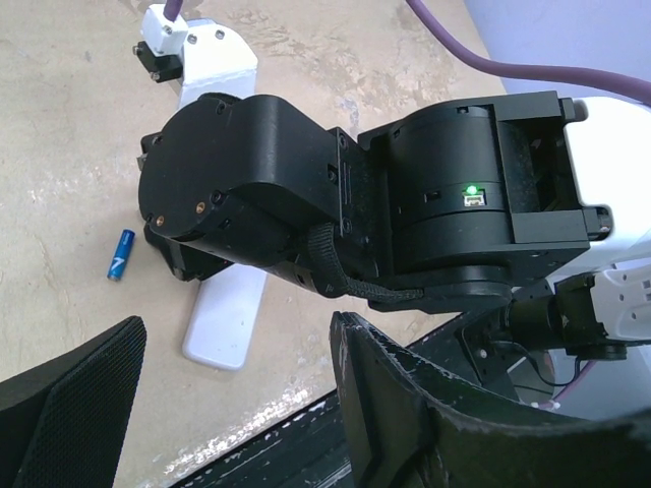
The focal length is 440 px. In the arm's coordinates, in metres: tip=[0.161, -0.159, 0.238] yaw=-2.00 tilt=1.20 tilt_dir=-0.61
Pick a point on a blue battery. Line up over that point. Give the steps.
Blue battery: pixel (124, 249)
Spot straight below the gripper: (134, 361)
Offset right in the picture ≈ -0.017 m
Offset up in the picture ≈ 0.088 m
Picture right, in the arm's axes = (cos(yaw), sin(yaw)) = (cos(-2.00), sin(-2.00)) = (-0.416, -0.909)
Picture up, in the arm's axes = (-sin(yaw), cos(yaw)) = (0.909, -0.416)
Move = offset right × picture right + offset up × picture up = -0.017 × (-0.416, -0.909) + 0.088 × (0.909, -0.416) = (0.087, -0.021) m
Goal = tip + move = (0.161, -0.159) + (0.087, -0.021) = (0.248, -0.180) m
Distance to move = √(0.087² + (-0.021)²) = 0.089 m
Lined up before moving (within 0.02 m)? 0.089 ≥ 0.02, so no
